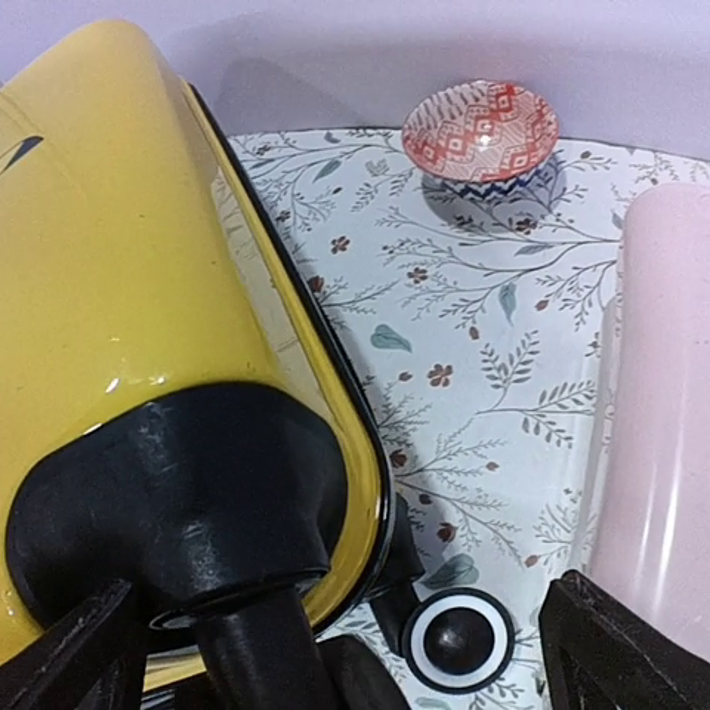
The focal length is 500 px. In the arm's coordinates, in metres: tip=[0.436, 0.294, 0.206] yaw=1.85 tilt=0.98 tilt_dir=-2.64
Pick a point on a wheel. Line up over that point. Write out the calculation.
Wheel: pixel (460, 632)
Spot straight below the gripper: (442, 603)
Offset right in the image ~ 0.008 m
Offset up in the image ~ -0.016 m
Image right, in the arm's axes = (cos(yaw), sin(yaw)) = (cos(1.85), sin(1.85)) = (-0.276, 0.961)
Image up, in the arm's axes = (-sin(yaw), cos(yaw)) = (-0.961, -0.276)
Move = offset right * image right + offset up * image up = 0.008 * (-0.276, 0.961) + (-0.016) * (-0.961, -0.276) = (0.013, 0.012) m
Goal = tip + move = (0.436, 0.294) + (0.013, 0.012) = (0.449, 0.306) m
Distance to move = sqrt(0.013**2 + 0.012**2) = 0.018 m
Lined up to begin with (within 0.02 m)? 0.018 < 0.02, so yes
